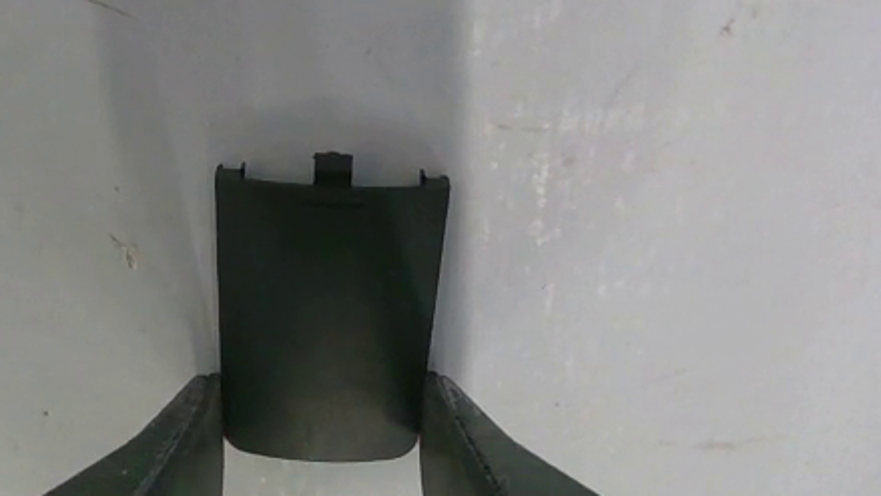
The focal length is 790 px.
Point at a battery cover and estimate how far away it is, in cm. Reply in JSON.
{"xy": [326, 308], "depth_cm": 13.3}
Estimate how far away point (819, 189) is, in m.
0.13
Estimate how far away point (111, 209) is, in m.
0.13
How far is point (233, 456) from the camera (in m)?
0.16
